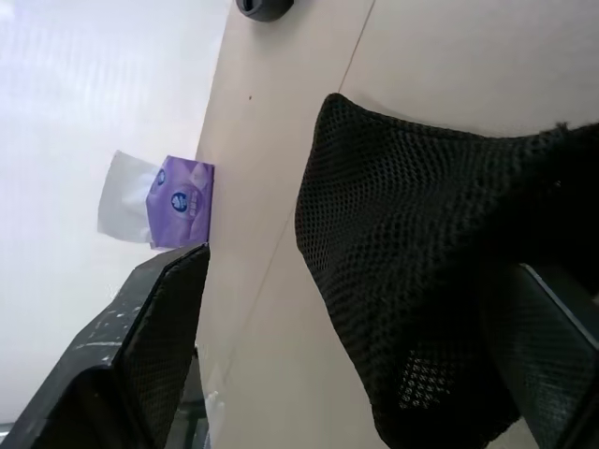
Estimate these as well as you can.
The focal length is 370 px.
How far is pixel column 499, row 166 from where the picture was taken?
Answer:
3.1 inches.
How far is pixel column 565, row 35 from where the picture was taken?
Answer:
4.0 inches.
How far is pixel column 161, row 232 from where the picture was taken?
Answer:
16.9 inches.
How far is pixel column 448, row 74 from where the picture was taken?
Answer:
5.4 inches.
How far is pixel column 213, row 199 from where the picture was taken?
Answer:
18.7 inches.
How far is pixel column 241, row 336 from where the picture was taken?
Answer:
12.8 inches.
